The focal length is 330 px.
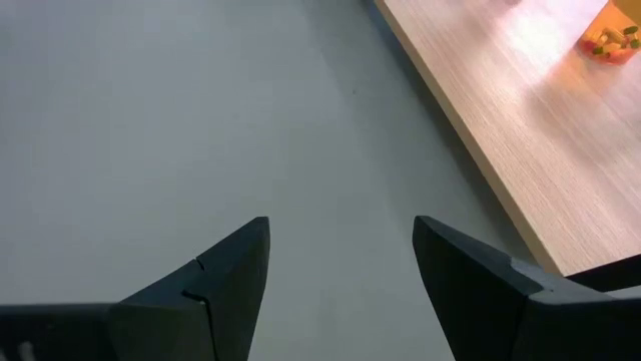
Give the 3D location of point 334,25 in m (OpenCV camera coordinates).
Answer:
(0.016, -0.163, 0.341)

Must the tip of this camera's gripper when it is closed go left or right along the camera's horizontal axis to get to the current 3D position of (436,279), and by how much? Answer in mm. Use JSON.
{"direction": "right", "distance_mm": 23}

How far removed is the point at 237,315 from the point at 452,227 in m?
0.199

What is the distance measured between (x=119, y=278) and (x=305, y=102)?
0.640 feet

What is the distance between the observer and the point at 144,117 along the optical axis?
0.276 m

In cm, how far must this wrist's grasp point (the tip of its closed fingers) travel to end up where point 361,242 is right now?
12.3

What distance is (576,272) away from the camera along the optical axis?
0.576 ft

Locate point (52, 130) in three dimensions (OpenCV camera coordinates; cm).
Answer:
(-22.2, -4.1, 26.8)

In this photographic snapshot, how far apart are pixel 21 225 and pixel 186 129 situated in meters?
0.132

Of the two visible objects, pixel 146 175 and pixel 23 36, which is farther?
pixel 23 36

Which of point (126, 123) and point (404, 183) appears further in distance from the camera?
point (126, 123)

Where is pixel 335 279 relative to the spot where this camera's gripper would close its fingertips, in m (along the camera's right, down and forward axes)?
(0.000, 0.047, 0.106)

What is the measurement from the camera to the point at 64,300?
205 millimetres

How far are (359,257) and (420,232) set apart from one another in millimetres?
124

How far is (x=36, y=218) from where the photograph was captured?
9.07 inches

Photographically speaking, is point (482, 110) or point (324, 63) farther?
point (324, 63)

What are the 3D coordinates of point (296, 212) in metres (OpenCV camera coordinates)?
(-0.016, 0.023, 0.238)

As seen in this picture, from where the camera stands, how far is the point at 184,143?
264mm

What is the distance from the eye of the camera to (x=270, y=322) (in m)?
0.202

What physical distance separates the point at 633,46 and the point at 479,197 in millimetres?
156

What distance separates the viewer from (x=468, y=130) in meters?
0.222

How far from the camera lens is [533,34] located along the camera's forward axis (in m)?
0.268

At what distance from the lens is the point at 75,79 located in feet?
0.972

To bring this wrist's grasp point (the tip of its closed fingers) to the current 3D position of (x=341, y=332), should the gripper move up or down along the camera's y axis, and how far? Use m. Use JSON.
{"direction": "down", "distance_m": 0.075}

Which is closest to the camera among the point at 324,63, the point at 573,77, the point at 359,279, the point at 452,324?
the point at 452,324

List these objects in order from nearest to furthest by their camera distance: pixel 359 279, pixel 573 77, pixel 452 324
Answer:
1. pixel 452 324
2. pixel 359 279
3. pixel 573 77

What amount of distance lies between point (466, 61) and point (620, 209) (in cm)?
14.1
